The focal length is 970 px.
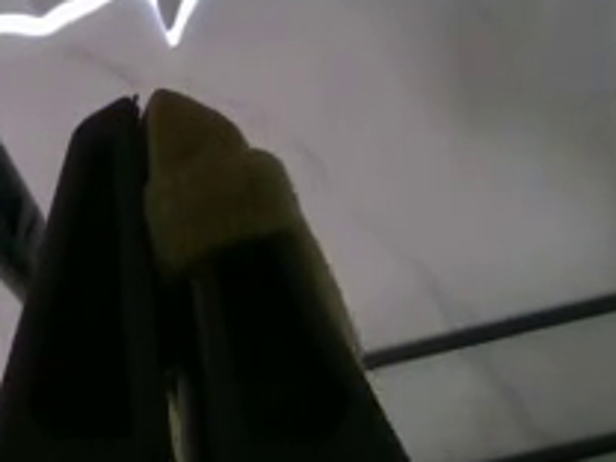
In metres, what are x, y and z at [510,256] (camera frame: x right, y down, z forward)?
(0.228, 0.027, 1.228)

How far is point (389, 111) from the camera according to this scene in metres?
1.299

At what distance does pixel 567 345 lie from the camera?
3.883ft

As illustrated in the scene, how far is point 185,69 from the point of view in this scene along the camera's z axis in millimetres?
1315

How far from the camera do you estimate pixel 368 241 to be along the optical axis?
4.047 feet

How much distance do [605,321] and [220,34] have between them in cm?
59.8

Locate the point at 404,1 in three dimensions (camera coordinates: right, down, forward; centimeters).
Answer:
(12.5, -31.5, 136.3)

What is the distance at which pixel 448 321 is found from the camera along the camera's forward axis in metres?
1.196

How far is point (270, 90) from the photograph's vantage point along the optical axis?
131.0cm

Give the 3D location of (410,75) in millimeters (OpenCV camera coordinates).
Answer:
(127, -206, 1320)

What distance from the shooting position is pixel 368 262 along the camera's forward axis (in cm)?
122.4

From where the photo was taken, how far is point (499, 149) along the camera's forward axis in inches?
50.40

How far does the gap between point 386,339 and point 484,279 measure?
0.136m

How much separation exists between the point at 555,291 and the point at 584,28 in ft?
1.719

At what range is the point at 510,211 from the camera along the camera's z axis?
4.099 feet
